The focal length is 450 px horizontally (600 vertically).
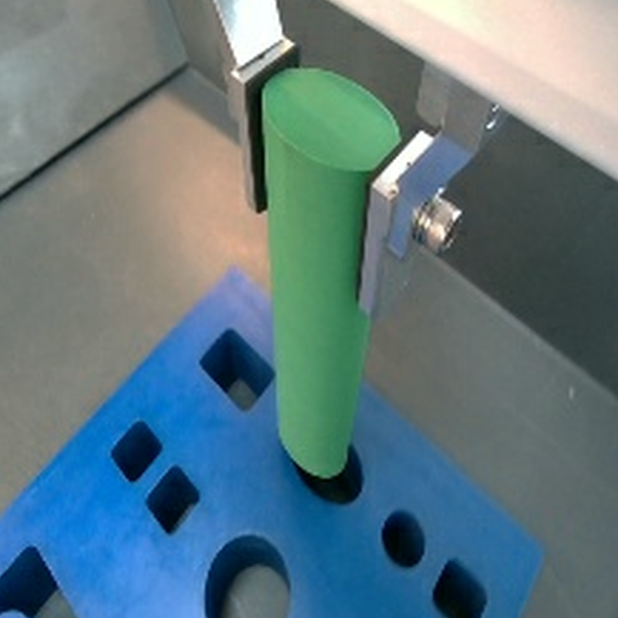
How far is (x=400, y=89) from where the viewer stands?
0.34 m

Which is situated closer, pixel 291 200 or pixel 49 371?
pixel 291 200

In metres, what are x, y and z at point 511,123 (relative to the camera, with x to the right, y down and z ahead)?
(0.135, -0.093, 0.302)

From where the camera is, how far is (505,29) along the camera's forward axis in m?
0.07

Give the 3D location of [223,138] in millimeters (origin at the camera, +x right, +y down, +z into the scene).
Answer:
(-87, -130, 451)

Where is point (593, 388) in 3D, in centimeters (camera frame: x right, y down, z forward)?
(20.8, 4.4, 32.6)

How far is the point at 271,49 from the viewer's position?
5.10 inches

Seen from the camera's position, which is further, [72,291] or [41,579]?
[72,291]

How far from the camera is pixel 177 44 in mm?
499

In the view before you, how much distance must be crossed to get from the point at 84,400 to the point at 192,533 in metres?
0.14

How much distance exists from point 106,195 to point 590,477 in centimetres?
42.8

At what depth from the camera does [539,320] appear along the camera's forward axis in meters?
0.34

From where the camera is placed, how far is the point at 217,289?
301 millimetres

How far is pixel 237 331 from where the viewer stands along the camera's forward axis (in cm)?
28.5

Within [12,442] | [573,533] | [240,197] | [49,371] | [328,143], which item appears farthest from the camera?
[240,197]

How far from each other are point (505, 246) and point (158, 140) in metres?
0.33

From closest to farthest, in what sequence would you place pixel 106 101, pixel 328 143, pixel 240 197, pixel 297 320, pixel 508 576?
pixel 328 143, pixel 297 320, pixel 508 576, pixel 240 197, pixel 106 101

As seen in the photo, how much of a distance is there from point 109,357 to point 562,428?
1.087 feet

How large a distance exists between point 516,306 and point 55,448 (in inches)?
13.70

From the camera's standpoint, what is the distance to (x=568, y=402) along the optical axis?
32.0 cm

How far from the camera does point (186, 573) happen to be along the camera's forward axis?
21.8 cm

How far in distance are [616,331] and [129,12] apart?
0.50m

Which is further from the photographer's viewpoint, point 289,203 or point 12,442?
point 12,442
